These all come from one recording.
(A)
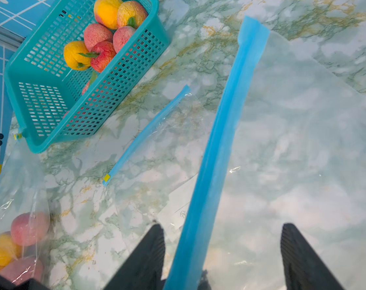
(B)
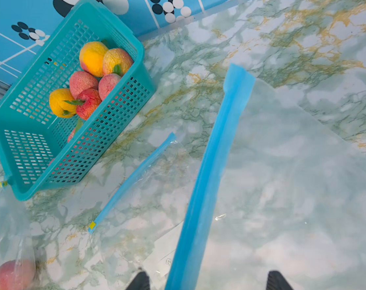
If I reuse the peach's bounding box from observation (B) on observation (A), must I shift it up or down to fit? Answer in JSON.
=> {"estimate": "up"}
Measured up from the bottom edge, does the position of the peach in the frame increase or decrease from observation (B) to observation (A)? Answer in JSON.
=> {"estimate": "increase"}
